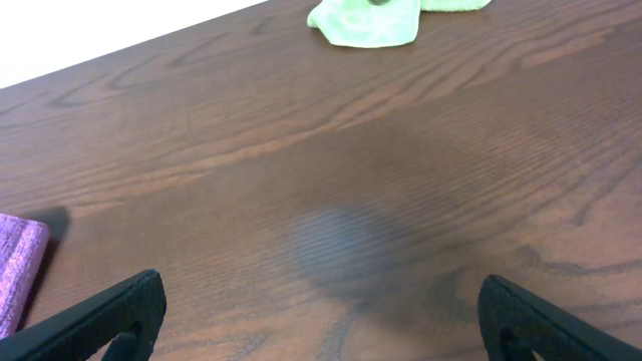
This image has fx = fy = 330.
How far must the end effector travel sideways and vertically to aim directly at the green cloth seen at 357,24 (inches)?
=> That's 2.0 inches right and 3.1 inches up.
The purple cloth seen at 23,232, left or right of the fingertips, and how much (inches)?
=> My estimate is 11.5 inches left.
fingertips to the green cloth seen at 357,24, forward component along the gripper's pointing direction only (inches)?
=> Something like 16.5 inches.
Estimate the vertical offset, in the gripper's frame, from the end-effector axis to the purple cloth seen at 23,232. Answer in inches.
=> Go 4.2 inches down.
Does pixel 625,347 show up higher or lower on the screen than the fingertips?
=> Pixel 625,347 is lower in the image.
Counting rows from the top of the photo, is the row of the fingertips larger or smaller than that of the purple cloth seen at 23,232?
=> The row number is larger for the fingertips.
